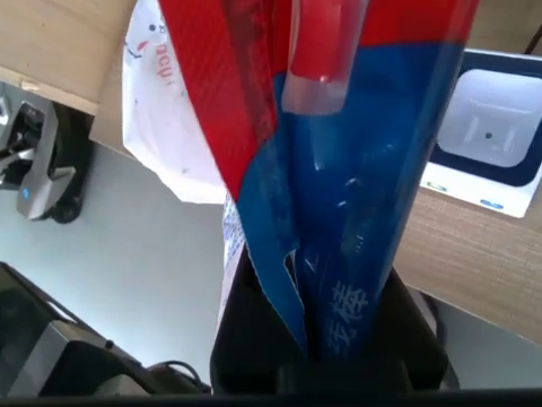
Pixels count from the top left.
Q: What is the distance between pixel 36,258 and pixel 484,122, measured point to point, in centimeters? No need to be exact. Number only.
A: 223
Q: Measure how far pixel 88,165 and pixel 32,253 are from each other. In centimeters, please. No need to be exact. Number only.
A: 62
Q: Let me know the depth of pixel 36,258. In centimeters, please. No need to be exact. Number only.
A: 196
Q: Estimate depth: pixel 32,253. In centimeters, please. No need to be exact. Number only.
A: 200
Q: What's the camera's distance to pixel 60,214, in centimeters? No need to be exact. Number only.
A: 172
